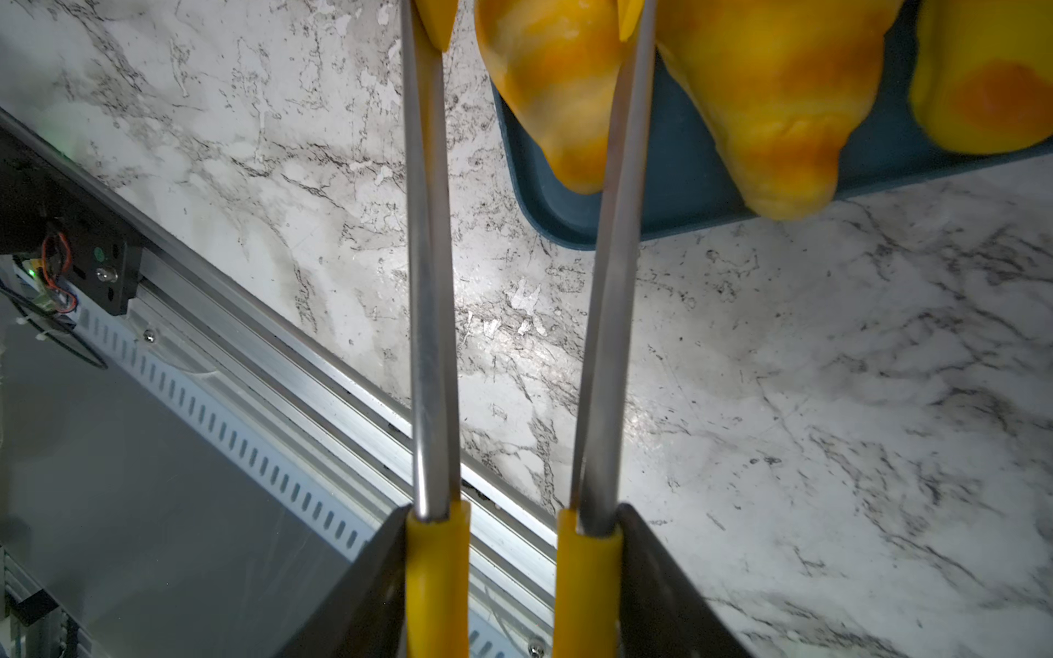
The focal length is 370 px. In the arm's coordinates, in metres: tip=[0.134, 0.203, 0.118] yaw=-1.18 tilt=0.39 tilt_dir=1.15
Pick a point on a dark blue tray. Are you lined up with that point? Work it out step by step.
Dark blue tray: pixel (890, 156)
Where the gripper would land: (572, 383)
Gap right in the picture ≈ 0.120 m
Gap up in the picture ≈ 0.100 m
Picture right, in the arm's axes = (cos(yaw), sin(yaw)) = (cos(-1.18), sin(-1.18)) = (0.381, -0.925)
Picture up, in the arm's axes = (-sin(yaw), cos(yaw)) = (0.925, 0.381)
Move = gap right × picture right + gap up × picture up = 0.120 × (0.381, -0.925) + 0.100 × (0.925, 0.381) = (0.138, -0.073) m
Target = tip + move = (0.134, 0.203) + (0.138, -0.073) = (0.272, 0.130) m
Length of the move = √(0.138² + (-0.073)²) = 0.156 m
Lined up (within 0.02 m)? 0.156 ≥ 0.02, so no
